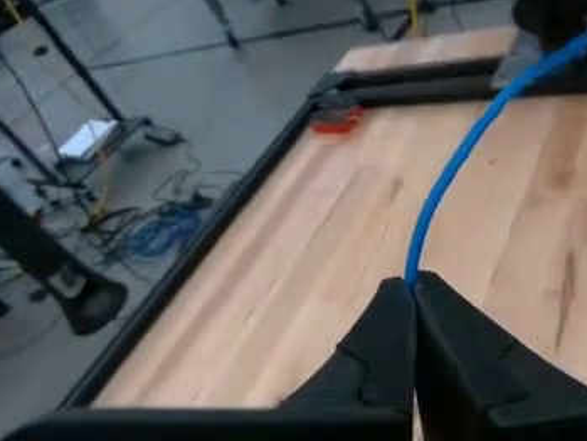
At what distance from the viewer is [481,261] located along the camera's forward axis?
0.47 metres

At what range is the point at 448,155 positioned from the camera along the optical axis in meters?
0.60

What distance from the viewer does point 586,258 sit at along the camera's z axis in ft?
1.38

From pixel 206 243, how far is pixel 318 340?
240mm

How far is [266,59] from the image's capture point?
307.6 centimetres

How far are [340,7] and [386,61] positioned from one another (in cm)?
254.2

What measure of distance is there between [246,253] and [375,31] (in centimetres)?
229.1

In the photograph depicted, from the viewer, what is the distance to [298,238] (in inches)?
24.24

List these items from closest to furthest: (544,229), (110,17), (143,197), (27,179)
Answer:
(544,229)
(143,197)
(27,179)
(110,17)

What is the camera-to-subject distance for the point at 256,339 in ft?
1.75

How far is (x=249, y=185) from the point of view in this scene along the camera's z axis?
727 mm

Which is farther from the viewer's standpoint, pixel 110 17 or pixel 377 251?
pixel 110 17

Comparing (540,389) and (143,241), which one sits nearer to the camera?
(540,389)

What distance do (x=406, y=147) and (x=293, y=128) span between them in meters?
0.19

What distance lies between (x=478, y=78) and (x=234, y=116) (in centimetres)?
215.4

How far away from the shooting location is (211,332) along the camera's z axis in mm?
571

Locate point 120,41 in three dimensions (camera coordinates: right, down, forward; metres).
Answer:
(-1.406, -1.472, 4.609)

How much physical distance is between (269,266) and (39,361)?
183.8 cm

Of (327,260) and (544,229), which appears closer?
(544,229)

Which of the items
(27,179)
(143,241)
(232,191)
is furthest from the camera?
(27,179)

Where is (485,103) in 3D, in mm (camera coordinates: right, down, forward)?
(232, -141, 635)

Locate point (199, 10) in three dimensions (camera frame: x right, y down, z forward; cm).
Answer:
(-72.1, -162.9, 430.0)

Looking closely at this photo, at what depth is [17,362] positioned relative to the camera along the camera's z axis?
7.177 feet
